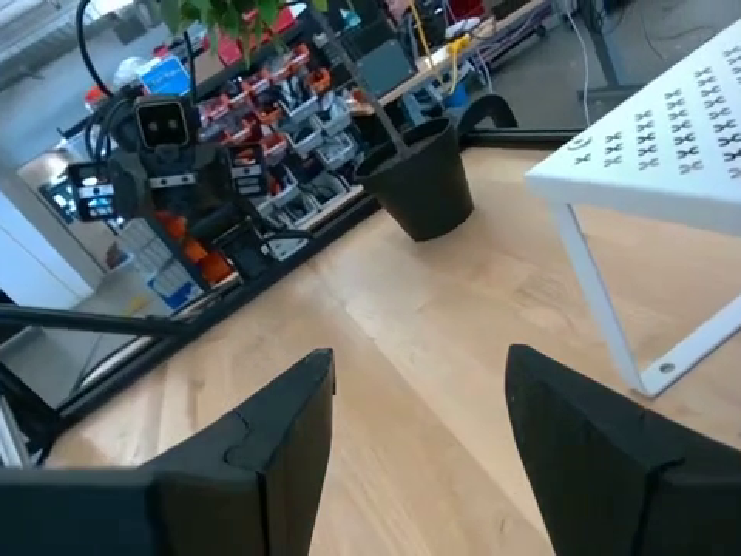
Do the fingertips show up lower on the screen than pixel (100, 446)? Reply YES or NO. NO.
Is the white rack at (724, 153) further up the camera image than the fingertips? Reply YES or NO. YES.
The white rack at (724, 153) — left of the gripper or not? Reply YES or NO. NO.
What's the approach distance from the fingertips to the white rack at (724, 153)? Approx. 54 millimetres.
